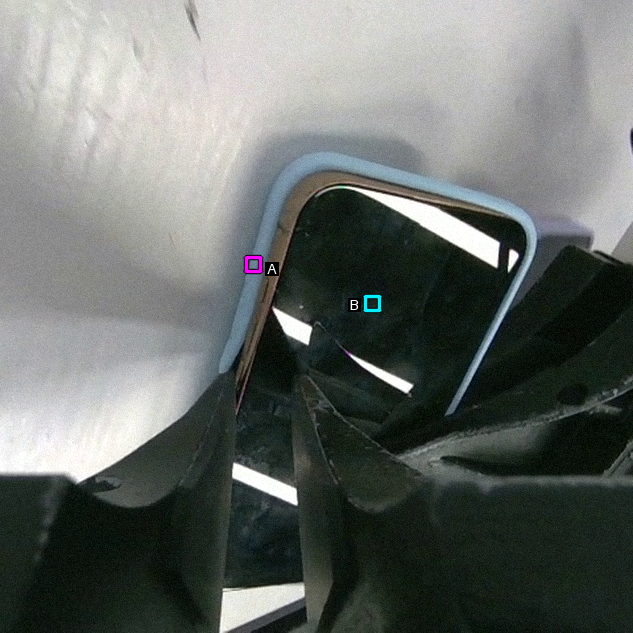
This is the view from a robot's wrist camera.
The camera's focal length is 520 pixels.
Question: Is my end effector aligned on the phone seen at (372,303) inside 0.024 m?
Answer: No

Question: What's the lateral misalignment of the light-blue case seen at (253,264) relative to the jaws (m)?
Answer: Left: 0.001 m

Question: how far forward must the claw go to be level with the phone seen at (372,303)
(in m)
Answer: 0.025 m

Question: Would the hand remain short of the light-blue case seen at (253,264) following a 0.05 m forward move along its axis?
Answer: No

